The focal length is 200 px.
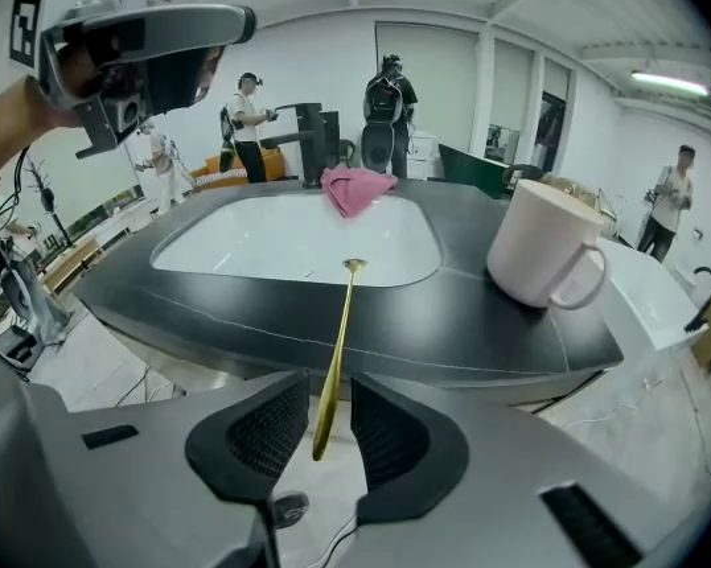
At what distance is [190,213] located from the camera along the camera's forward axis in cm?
35.6

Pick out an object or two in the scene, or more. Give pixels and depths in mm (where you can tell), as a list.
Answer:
- cup [542, 246]
- spoon [337, 342]: 132 mm

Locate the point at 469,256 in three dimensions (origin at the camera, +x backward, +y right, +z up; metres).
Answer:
(-0.217, 0.133, 0.030)

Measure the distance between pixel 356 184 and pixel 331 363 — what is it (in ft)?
1.222

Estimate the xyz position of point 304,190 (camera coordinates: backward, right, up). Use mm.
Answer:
(-417, -113, 213)

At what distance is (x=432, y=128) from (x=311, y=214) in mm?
3470

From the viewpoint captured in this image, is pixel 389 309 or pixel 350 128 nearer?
pixel 389 309

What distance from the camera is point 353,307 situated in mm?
159

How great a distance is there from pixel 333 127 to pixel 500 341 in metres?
2.481

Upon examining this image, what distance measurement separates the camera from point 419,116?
2.503 metres

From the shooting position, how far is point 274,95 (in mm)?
2239

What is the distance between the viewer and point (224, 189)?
48.7cm

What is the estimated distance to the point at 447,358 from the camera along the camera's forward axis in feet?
0.420

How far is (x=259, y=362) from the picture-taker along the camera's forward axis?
121mm

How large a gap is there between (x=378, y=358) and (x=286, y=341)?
0.211 ft

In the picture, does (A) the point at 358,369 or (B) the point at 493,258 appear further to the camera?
(B) the point at 493,258

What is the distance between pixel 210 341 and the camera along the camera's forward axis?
12.7cm

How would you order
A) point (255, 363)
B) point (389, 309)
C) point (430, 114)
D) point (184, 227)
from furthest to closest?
point (430, 114) → point (184, 227) → point (389, 309) → point (255, 363)
